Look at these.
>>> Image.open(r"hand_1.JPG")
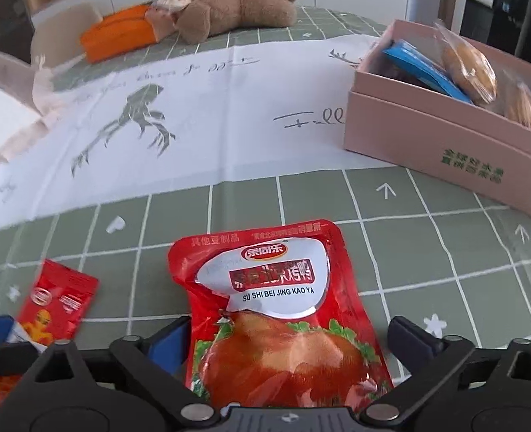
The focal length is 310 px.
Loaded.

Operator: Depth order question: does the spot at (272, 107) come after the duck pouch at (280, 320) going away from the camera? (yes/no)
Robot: Yes.
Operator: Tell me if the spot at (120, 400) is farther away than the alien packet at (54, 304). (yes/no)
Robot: No.
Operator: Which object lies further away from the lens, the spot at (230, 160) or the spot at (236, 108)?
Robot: The spot at (236, 108).
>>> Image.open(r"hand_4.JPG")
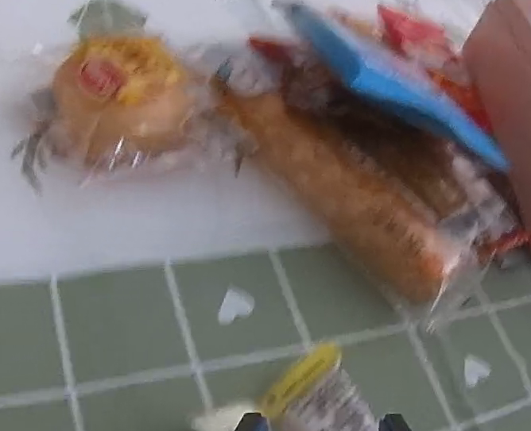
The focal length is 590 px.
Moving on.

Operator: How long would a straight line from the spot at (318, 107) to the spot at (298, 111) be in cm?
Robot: 0.9cm.
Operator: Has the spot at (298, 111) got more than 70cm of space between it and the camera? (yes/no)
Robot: No.
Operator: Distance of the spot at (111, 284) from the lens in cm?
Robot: 22.9cm.
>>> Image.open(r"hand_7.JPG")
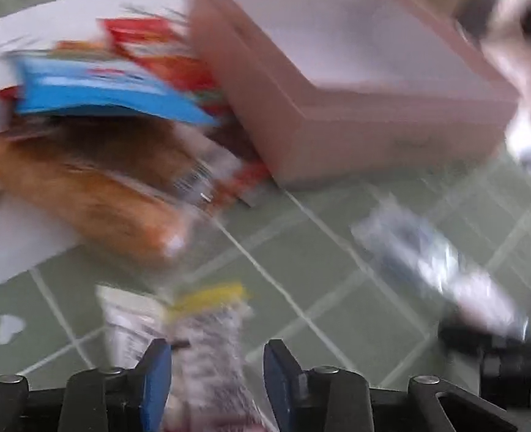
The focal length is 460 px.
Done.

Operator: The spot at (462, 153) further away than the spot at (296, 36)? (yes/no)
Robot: No.
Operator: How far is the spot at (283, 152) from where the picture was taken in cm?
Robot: 24.5cm.
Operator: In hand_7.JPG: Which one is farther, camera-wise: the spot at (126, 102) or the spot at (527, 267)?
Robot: The spot at (527, 267).
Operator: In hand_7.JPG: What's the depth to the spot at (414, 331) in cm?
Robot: 22.6cm.
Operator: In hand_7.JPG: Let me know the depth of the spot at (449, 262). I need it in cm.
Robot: 26.2cm.
